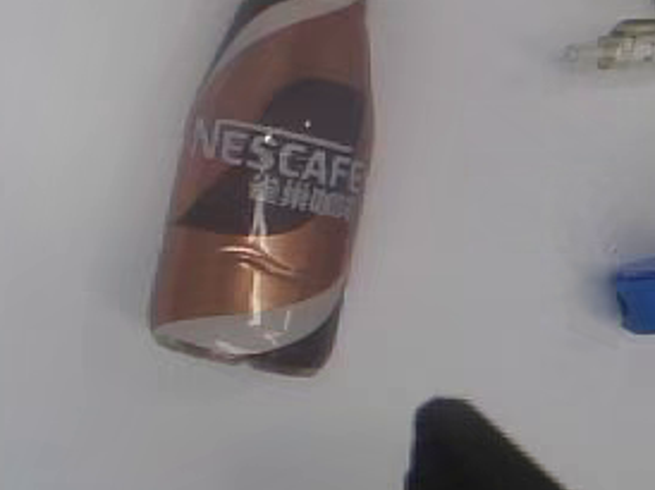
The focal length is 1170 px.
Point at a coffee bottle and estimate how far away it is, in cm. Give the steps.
Pixel: (276, 132)
Opposite edges: (202, 79), (372, 115)
Size in pixels = √((372 − 202)² + (115 − 79)²) = 174 px
True size ≈ 5.2 cm
Depth = focal length × true size ÷ size in pixels = 1170 × 5.2 ÷ 174 = 35.0 cm
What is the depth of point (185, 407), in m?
0.390
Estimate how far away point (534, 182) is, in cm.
39.4
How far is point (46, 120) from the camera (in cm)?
39.1
